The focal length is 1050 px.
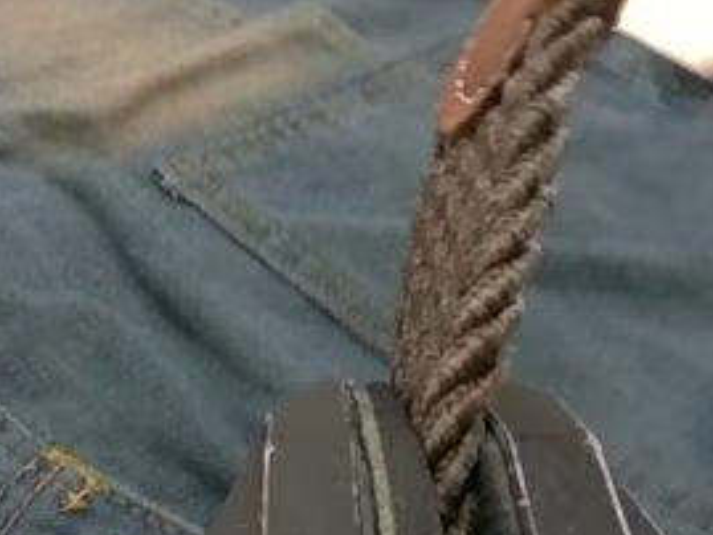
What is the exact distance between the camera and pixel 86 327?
0.775ft

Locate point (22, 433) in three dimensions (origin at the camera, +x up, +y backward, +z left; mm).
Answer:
(-34, -212, 68)

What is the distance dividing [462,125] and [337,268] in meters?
0.170

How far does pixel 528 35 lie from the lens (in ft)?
0.260

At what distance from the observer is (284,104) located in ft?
1.072

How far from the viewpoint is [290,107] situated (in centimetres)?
32.5

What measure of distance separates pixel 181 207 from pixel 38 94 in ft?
0.318

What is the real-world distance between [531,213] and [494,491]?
0.020m

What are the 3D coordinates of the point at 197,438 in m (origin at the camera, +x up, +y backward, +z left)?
(-0.034, -0.205, 0.032)

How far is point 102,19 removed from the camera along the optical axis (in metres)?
0.401

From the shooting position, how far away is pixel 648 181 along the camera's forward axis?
27.9 centimetres

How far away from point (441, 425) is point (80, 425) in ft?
0.504

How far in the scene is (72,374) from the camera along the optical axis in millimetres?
224

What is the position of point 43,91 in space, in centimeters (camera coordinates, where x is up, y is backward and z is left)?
(5.6, -34.6, 10.1)

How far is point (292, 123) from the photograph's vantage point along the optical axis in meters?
0.317

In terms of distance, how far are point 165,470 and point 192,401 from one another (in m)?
0.018

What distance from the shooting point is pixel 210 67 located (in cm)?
35.3
